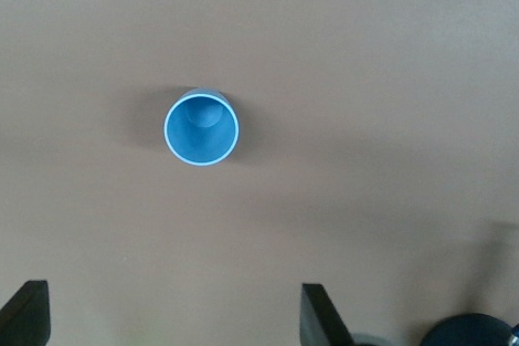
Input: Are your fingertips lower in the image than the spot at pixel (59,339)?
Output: no
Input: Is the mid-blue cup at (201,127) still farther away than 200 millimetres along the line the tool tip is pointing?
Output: yes
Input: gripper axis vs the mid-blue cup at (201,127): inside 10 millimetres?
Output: no
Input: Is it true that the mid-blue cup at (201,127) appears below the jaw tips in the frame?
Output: no
